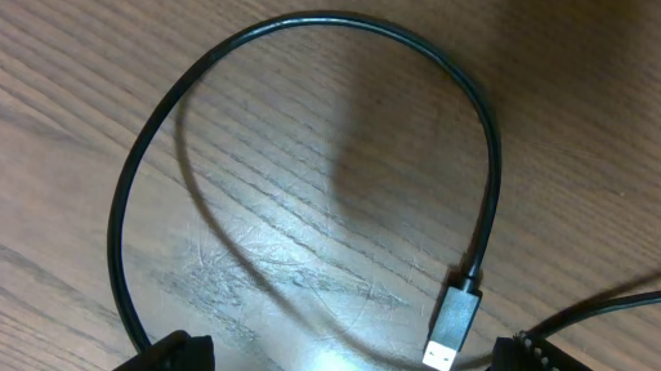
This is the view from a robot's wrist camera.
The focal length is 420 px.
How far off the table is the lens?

16.7cm

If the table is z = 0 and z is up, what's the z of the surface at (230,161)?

0.0cm

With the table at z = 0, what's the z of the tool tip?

8.1cm

